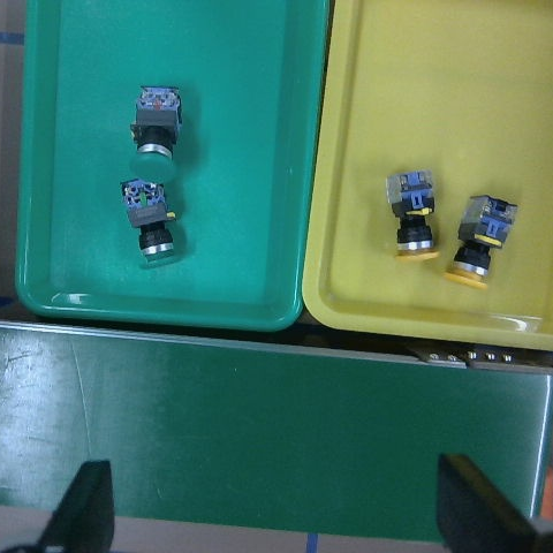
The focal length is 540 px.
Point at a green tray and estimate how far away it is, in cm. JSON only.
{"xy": [243, 60], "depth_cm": 47.4}
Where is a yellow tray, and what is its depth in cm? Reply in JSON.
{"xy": [474, 91], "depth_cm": 47.5}
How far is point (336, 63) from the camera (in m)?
0.448
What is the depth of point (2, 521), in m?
0.518
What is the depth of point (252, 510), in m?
0.440
